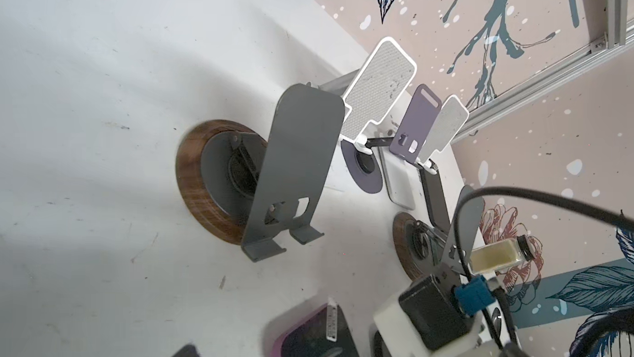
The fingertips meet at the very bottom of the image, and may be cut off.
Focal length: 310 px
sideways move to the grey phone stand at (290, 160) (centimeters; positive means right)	-4
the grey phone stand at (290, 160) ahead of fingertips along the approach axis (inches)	5
